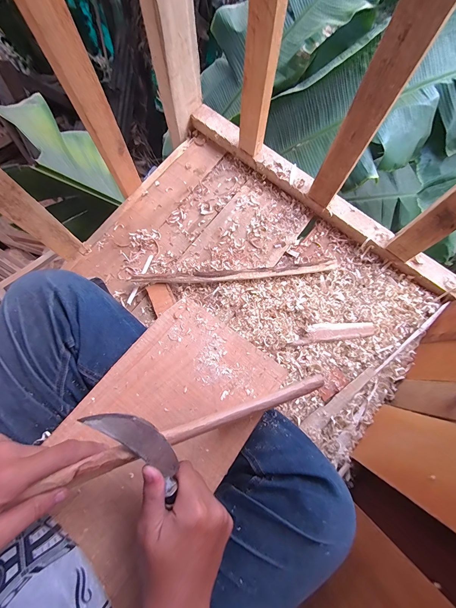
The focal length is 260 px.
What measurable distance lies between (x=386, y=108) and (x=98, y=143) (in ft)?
1.55

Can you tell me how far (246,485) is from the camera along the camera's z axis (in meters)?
0.33

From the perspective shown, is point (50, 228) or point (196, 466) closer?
point (196, 466)

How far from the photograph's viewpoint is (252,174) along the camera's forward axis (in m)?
0.63

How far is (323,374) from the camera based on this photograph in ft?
1.71

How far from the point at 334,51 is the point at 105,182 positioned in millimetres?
952

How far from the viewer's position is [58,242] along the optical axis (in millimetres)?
540

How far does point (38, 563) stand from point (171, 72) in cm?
75.1

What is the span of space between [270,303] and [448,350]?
1.056 feet

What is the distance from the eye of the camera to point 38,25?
33.2 centimetres

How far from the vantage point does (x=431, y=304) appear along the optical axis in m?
0.56

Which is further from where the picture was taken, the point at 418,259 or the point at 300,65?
the point at 300,65

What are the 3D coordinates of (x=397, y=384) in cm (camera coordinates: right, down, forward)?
(32.9, 15.7, 51.6)

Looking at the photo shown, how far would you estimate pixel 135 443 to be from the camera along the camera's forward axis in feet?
0.71

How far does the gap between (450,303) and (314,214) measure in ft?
1.10

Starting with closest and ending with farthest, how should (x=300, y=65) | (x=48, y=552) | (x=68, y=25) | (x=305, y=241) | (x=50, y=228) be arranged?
(x=48, y=552)
(x=68, y=25)
(x=50, y=228)
(x=305, y=241)
(x=300, y=65)

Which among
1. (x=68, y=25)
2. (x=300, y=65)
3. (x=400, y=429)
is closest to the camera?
(x=68, y=25)

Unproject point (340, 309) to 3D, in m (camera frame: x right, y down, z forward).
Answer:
(0.239, 0.012, 0.562)

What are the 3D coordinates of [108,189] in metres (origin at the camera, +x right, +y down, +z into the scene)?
(-0.452, -0.435, 1.006)

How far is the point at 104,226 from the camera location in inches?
23.81

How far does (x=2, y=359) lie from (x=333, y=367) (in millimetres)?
535

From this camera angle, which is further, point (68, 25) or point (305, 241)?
point (305, 241)

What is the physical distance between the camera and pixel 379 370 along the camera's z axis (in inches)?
20.37
